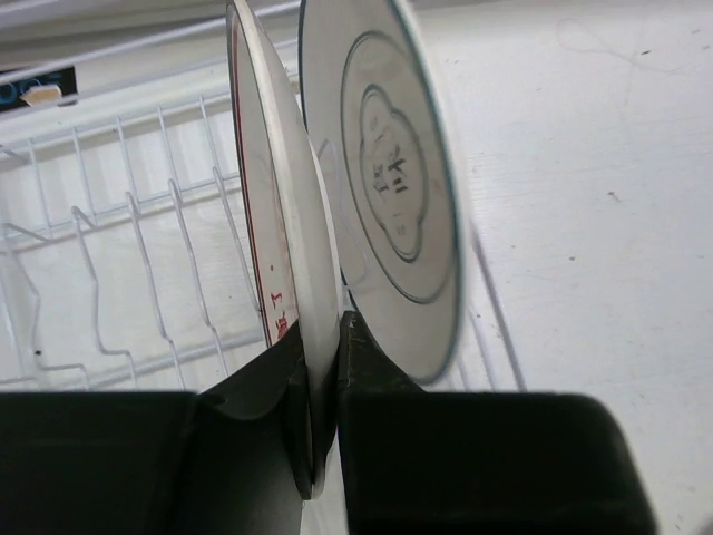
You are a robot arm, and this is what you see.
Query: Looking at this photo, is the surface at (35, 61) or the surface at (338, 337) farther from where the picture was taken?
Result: surface at (35, 61)
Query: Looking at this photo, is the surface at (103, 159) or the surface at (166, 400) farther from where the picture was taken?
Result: surface at (103, 159)
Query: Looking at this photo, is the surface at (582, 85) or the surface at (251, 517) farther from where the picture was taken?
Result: surface at (582, 85)
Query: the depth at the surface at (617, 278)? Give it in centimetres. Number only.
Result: 32.6
